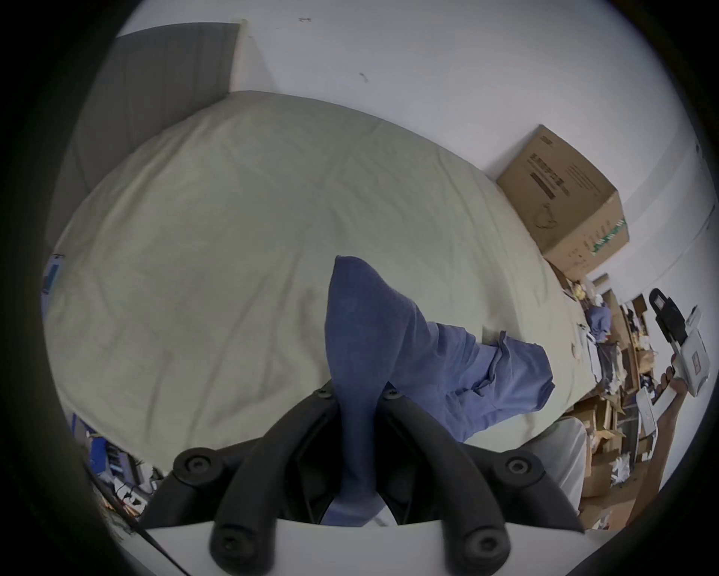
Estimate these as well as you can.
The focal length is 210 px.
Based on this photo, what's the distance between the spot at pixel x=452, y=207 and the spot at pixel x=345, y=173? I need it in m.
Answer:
0.294
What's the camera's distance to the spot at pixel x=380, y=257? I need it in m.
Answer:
0.320
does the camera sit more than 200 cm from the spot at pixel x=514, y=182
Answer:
no
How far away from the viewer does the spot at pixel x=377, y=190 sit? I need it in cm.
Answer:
41.0
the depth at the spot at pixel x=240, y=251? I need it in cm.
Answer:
24.2
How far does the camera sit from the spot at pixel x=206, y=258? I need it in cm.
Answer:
22.0
